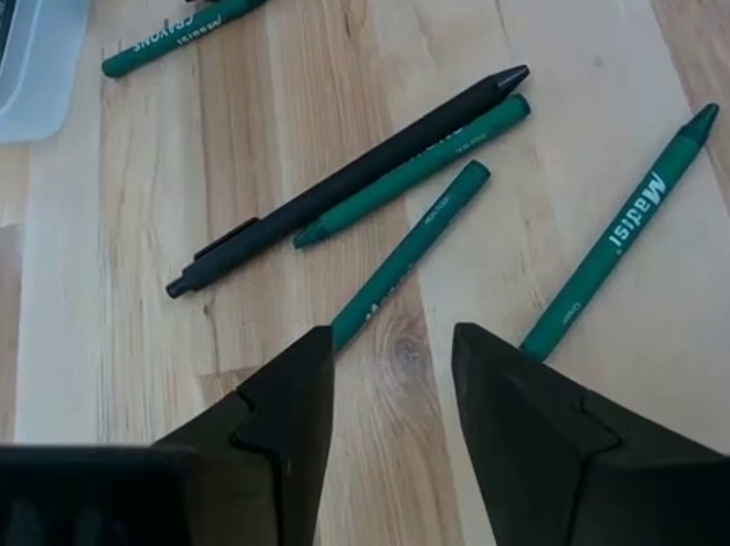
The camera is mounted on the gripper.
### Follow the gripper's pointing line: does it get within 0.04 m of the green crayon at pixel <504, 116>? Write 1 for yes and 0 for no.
0

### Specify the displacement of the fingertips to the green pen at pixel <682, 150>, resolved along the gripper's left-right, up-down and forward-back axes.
Right 0.08 m; up 0.03 m; forward 0.05 m

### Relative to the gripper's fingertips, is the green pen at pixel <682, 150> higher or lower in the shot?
Higher

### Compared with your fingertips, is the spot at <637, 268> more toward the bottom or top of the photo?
Top

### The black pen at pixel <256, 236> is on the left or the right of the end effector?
Left

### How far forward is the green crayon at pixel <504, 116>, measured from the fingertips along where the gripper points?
0.07 m

